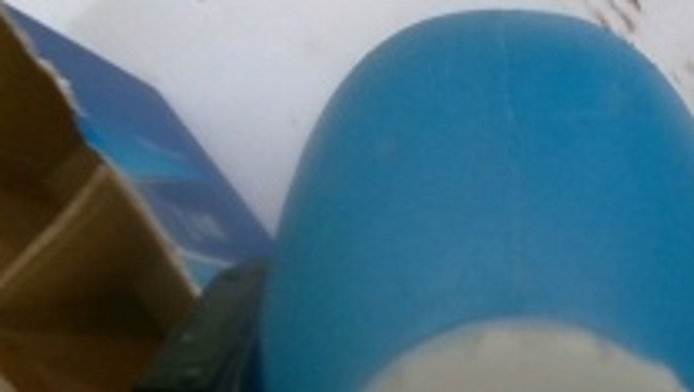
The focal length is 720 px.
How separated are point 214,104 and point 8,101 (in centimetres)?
11.9

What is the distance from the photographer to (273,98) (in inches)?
18.35

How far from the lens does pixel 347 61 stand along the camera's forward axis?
459 mm

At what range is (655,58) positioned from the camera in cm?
42.3

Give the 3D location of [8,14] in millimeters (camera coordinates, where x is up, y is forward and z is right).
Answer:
(75, 325, -141)

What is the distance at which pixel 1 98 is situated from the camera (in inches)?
15.57

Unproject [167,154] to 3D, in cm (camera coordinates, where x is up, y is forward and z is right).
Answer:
(2.1, 38.5, -9.1)

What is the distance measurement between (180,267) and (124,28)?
250 millimetres

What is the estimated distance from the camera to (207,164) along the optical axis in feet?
1.470

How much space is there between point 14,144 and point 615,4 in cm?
36.2

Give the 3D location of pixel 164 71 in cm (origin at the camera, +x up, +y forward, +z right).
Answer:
(7.8, 48.2, -11.5)

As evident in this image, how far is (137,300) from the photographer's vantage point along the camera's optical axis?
0.453m

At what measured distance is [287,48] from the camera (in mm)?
467

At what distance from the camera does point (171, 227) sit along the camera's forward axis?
31.0 centimetres

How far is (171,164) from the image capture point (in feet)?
1.247

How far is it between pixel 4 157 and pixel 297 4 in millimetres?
196
